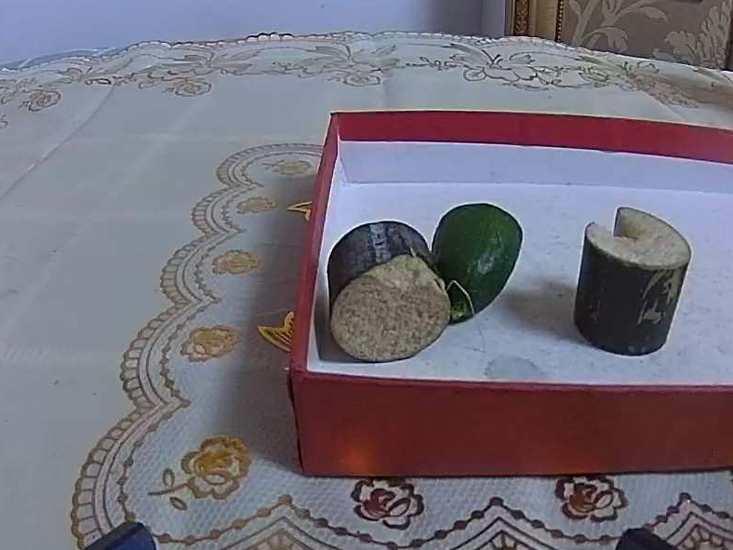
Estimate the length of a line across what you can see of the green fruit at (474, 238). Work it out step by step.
Physical size ~ 3.2 cm
Edge pixels: (465, 205), (493, 300)
Size in pixels = sqrt((493 - 465)**2 + (300 - 205)**2) = 99 px
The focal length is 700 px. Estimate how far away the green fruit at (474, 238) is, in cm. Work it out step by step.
Depth = focal length * physical size / size in pixels = 700 * 3.2 / 99 = 22.6 cm
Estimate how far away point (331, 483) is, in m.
0.17
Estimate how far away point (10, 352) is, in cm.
21.1
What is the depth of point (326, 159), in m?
0.25
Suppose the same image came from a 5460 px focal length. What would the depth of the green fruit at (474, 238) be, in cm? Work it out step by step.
Depth = focal length * physical size / size in pixels = 5460 * 3.2 / 99 = 176.5 cm
